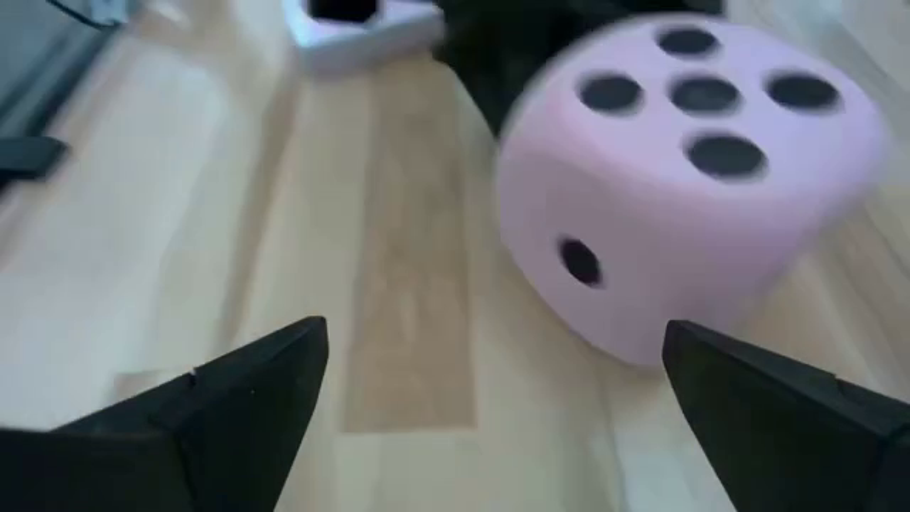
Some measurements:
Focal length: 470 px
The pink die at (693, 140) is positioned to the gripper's right.
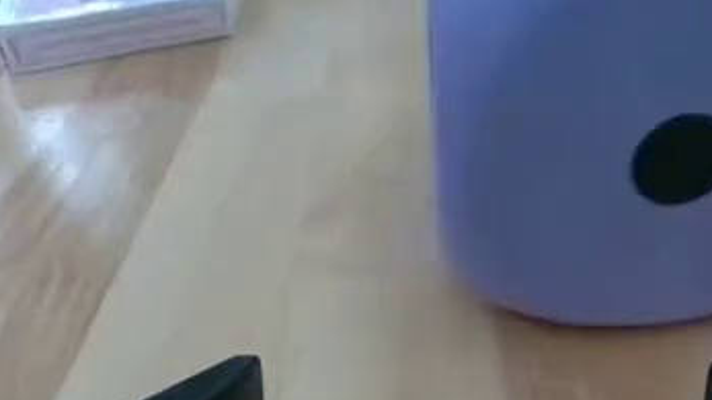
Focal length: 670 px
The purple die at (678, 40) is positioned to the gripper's right.
